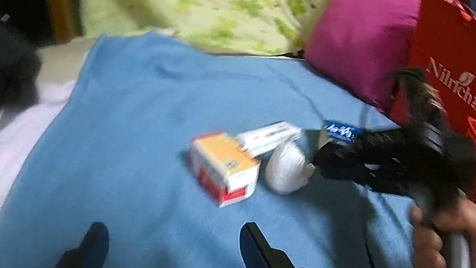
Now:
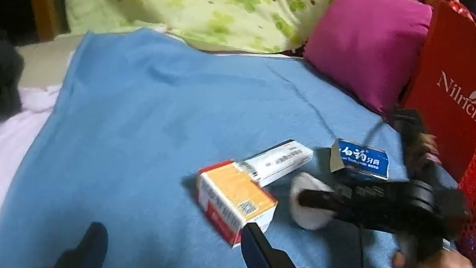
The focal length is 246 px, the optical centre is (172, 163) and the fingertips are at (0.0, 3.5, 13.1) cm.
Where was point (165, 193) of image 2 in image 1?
[163, 164]
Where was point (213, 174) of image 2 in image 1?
[204, 141]
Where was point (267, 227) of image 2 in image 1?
[253, 189]
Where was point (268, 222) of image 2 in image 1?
[254, 180]
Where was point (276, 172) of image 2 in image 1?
[264, 145]
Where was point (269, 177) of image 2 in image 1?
[258, 149]
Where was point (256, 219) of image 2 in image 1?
[240, 174]
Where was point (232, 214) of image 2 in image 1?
[217, 171]
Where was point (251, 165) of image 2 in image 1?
[241, 138]
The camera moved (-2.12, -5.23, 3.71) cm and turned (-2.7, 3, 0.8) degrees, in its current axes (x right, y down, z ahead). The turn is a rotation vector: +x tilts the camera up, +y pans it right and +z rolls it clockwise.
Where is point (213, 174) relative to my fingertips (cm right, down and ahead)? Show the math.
In image 1: (204, 141)
Lens distortion: small
With the camera's turn undone = (204, 141) rotated by (2.7, -3, -0.8) degrees = (191, 129)
Disparity in y = 129 - 174 = -45 px
Pixels from centre = 129 - 163 = -34 px
Depth = (focal length * move down - pixels from centre * move ahead) / disparity = (246 * (-5.23) - (-34) * 3.71) / (-45) = (-1286.58 - (-126.14)) / (-45) = -1160.44 / (-45) = 25.8 cm
Right of the camera = (x - centre x) * depth / focal length = (213 - 172) * 25.8 / 246 = 4.3 cm
Down from the camera = (y - centre y) * depth / focal length = (174 - 163) * 25.8 / 246 = 1.2 cm
From the fingertips = (right, down, depth) - fingertips = (4.3, 1.2, 25.8) - (0.0, 3.5, 13.1) = (4.3, -2.3, 12.7) cm
Between the fingers? no
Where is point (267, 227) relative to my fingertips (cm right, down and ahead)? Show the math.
In image 1: (253, 189)
Lens distortion: too large to triangulate
Estimated depth ≈ 24.6 cm
Right of the camera ≈ 10.3 cm
Down from the camera ≈ 7.0 cm
From the fingertips = (right, down, depth) - fingertips = (10.3, 7.0, 24.6) - (0.0, 3.5, 13.1) = (10.3, 3.5, 11.5) cm
Between the fingers? no
